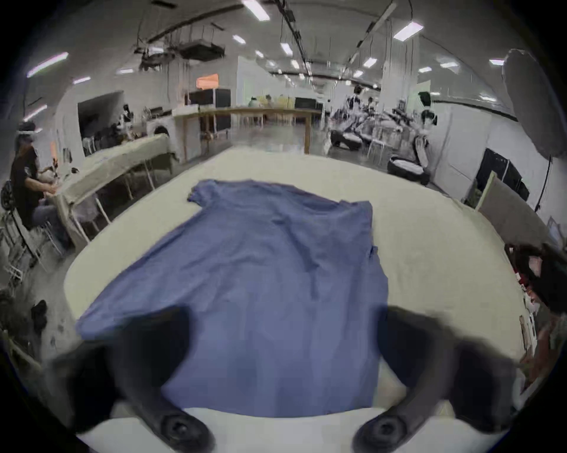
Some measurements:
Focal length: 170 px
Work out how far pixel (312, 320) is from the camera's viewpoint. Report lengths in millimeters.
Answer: 226 mm from the camera.
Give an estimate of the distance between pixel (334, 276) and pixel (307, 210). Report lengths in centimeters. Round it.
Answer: approx 21 cm
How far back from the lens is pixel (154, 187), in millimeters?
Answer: The depth is 1433 mm.
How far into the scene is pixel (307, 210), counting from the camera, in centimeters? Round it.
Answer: About 45 cm.
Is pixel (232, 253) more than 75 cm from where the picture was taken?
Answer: No
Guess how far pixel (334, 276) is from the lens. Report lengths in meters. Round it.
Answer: 0.29 m, roughly.
